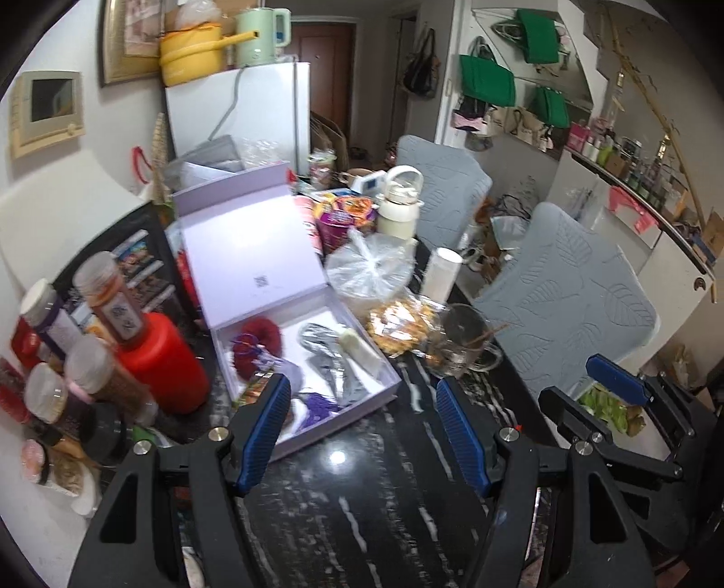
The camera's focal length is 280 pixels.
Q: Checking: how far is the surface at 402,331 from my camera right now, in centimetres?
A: 45.1 centimetres
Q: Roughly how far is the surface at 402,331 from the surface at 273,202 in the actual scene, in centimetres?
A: 33.2 centimetres
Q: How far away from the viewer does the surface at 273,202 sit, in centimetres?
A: 47.8 centimetres
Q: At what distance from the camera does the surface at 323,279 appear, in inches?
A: 19.3 inches
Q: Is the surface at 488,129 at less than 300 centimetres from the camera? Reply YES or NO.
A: YES
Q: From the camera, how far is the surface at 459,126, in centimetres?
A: 151.2 centimetres
